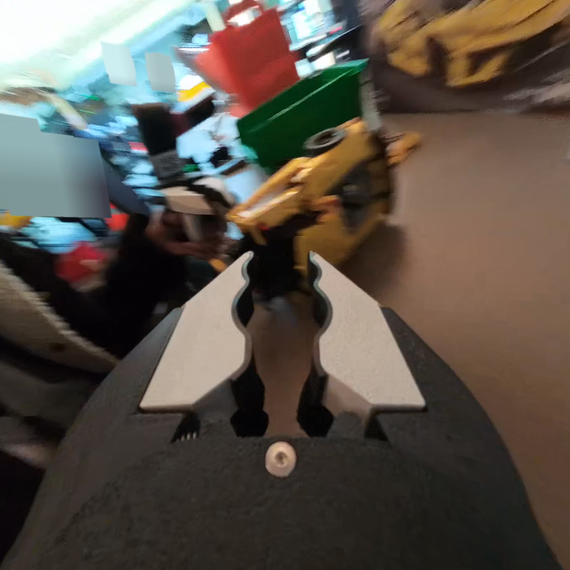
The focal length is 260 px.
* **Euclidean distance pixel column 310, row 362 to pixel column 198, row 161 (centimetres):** 101.3
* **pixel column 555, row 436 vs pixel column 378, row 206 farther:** pixel column 378, row 206
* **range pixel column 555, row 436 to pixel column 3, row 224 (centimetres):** 415.7
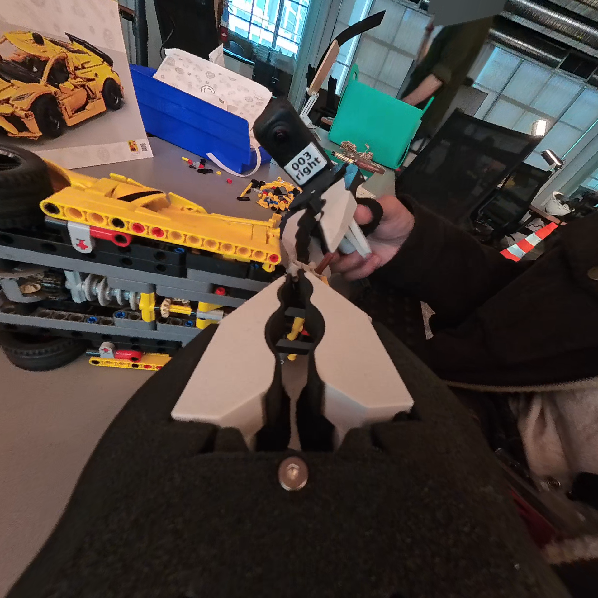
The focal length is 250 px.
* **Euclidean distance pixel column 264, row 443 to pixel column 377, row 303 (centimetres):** 21.3
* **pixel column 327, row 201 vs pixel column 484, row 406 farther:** pixel column 484, row 406
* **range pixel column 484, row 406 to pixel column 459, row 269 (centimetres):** 18.4
